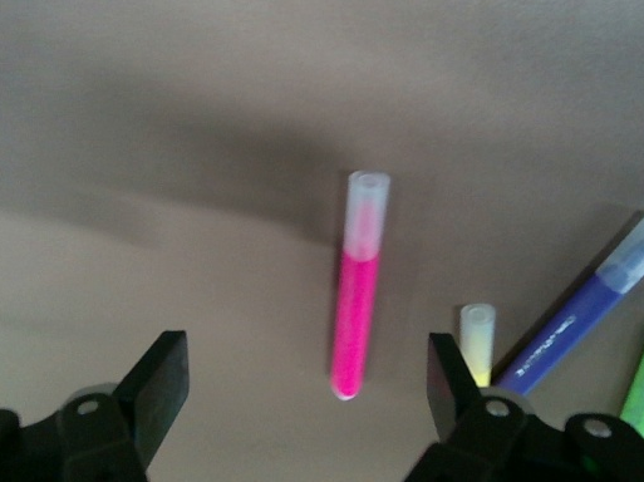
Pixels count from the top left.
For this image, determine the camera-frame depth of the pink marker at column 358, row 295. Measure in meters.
about 0.212 m
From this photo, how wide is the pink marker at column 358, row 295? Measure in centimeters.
about 1.7 cm
